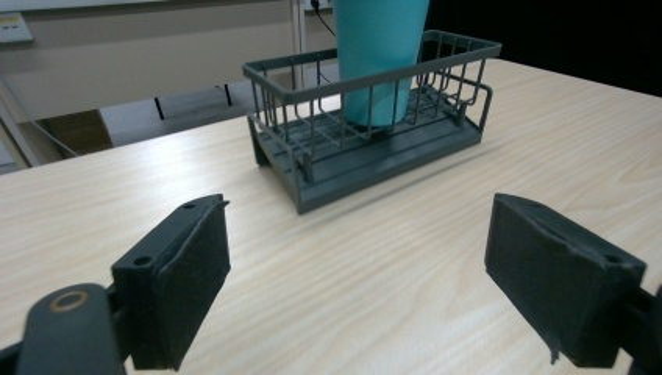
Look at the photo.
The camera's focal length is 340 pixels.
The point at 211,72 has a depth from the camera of 1506 mm.
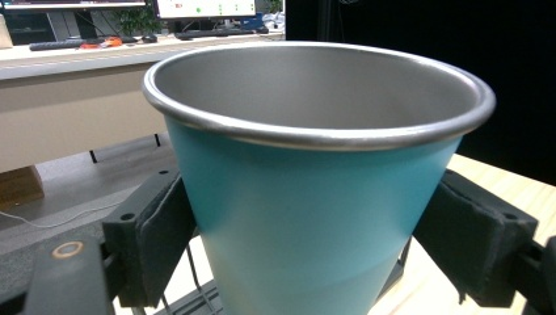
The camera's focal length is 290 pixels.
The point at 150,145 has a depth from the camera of 2132 mm.
